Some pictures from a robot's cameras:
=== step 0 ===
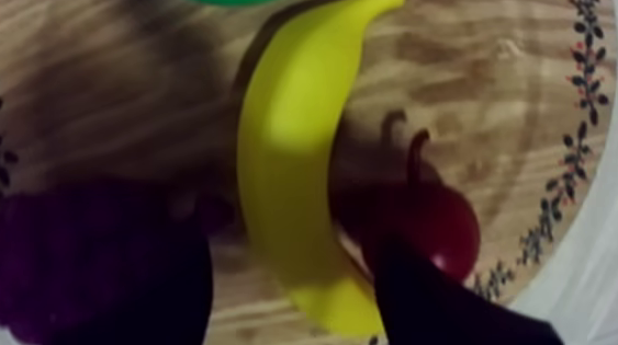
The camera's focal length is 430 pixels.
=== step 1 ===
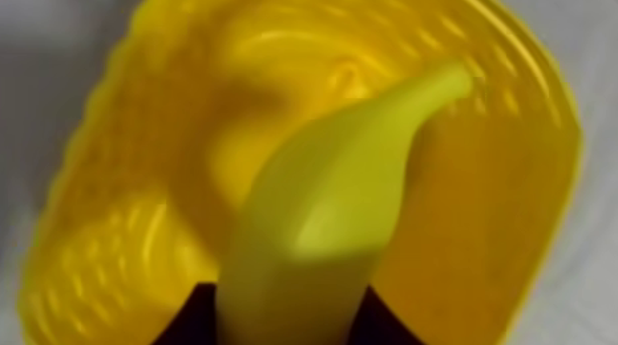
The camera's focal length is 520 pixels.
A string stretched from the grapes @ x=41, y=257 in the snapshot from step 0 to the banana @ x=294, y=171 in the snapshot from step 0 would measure 0.095 meters.
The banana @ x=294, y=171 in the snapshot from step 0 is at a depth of 0.143 meters.
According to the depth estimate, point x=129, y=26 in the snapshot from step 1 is 0.290 meters from the camera.
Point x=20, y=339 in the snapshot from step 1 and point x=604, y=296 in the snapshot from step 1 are 0.412 meters apart.
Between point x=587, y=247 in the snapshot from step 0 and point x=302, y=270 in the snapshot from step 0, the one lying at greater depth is point x=587, y=247 in the snapshot from step 0.
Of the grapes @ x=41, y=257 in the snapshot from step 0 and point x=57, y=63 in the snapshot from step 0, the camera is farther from point x=57, y=63 in the snapshot from step 0.
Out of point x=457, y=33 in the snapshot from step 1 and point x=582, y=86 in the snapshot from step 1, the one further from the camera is point x=582, y=86 in the snapshot from step 1.
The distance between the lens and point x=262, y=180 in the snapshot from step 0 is 0.143 meters.
